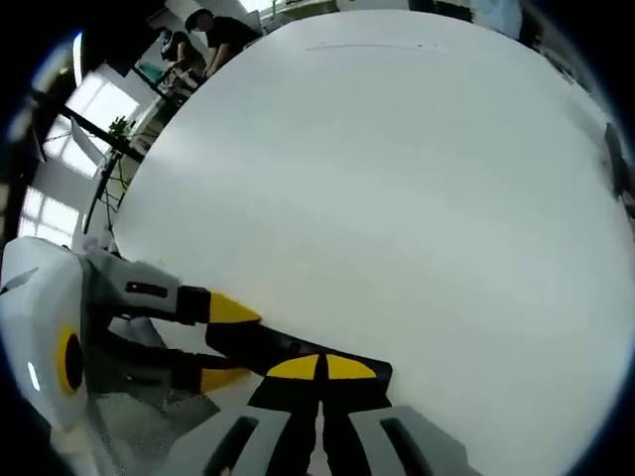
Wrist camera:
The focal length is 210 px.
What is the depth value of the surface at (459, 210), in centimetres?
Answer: Approximately 13 centimetres
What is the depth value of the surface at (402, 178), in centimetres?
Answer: Approximately 15 centimetres
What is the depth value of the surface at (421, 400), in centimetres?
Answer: Approximately 10 centimetres
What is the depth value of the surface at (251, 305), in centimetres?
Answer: Approximately 16 centimetres
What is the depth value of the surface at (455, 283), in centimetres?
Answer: Approximately 12 centimetres
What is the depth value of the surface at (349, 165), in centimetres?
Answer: Approximately 17 centimetres
